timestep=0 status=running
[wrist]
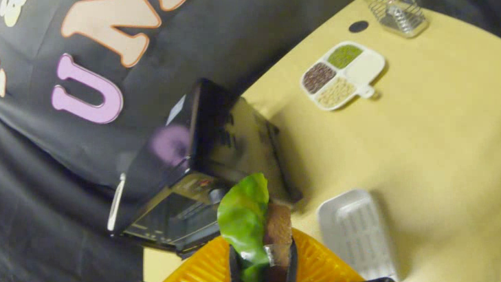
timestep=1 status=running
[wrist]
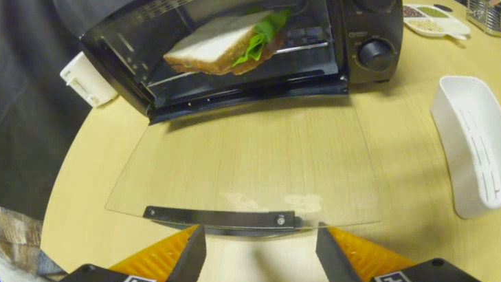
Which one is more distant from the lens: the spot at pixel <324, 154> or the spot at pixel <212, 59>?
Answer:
The spot at pixel <324, 154>.
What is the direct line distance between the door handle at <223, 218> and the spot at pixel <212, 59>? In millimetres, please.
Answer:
Approximately 173 millimetres.
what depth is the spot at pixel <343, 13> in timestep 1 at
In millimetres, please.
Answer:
Approximately 156 millimetres.
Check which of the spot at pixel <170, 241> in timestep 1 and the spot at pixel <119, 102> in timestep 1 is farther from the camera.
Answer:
The spot at pixel <119, 102> in timestep 1.
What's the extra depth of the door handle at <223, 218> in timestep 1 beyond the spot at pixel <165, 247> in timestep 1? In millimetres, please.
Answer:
Approximately 94 millimetres.
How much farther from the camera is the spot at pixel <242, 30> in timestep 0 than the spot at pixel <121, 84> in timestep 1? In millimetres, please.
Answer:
282 millimetres.
